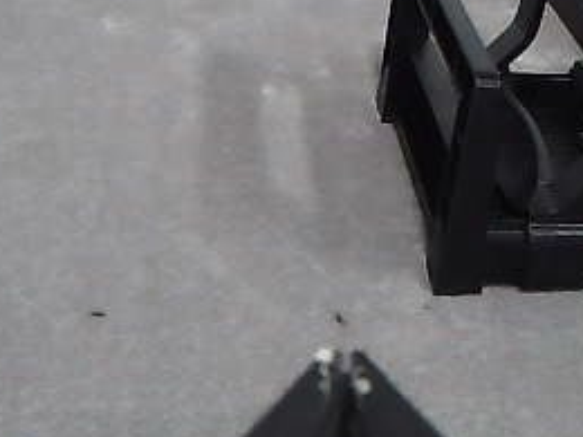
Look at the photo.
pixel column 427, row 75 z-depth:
0.36 meters
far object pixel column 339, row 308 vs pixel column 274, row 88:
pixel column 274, row 88
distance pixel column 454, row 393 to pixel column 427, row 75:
0.12 meters
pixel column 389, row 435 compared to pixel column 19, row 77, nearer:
pixel column 389, row 435
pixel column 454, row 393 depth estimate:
0.29 meters
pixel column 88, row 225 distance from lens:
0.34 meters
